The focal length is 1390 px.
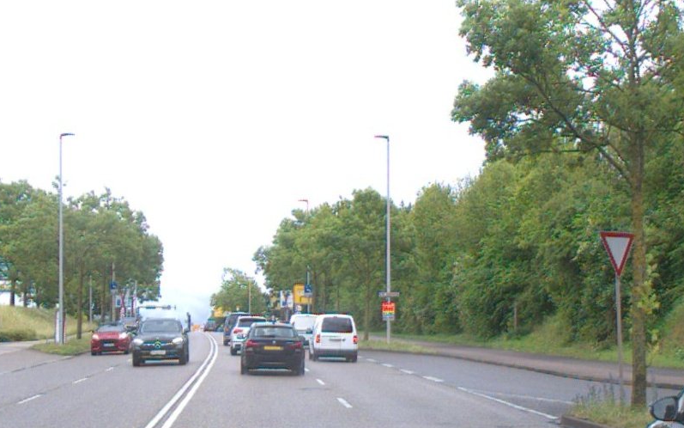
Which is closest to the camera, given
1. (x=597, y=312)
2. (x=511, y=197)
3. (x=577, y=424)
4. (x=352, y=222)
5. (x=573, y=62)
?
(x=573, y=62)

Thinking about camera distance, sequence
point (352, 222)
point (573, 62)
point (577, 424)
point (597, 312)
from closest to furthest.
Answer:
point (573, 62), point (577, 424), point (597, 312), point (352, 222)

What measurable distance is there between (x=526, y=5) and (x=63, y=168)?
2026 inches

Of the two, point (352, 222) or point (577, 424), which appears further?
point (352, 222)

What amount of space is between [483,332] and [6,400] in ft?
146

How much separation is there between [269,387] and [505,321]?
3787cm

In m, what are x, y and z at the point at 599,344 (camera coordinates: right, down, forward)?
(8.95, 4.32, 48.36)

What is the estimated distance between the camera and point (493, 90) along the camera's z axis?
2180cm

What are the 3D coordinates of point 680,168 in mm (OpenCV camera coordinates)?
(11185, -1395, 46462)

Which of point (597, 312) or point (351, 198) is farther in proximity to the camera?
point (351, 198)

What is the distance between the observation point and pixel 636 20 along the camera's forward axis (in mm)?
22001

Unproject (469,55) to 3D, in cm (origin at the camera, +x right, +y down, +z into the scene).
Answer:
(189, -223, 2094)

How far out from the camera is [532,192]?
60624 millimetres

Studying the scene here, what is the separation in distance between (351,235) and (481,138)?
50.8 m

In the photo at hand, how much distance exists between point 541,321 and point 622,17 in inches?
1764

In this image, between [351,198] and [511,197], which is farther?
[351,198]

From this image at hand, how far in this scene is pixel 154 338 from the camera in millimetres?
48737

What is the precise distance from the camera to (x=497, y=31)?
2079 centimetres

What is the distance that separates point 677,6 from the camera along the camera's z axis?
20969 mm

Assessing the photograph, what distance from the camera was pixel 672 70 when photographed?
23555 millimetres

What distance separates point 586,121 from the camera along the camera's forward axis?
21.1m

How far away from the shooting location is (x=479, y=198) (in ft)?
243

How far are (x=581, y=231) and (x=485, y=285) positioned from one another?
18.9 metres
